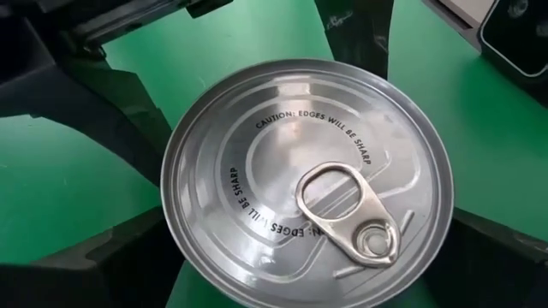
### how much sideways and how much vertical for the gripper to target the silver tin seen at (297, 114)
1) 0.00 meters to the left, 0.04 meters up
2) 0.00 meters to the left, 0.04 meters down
1)

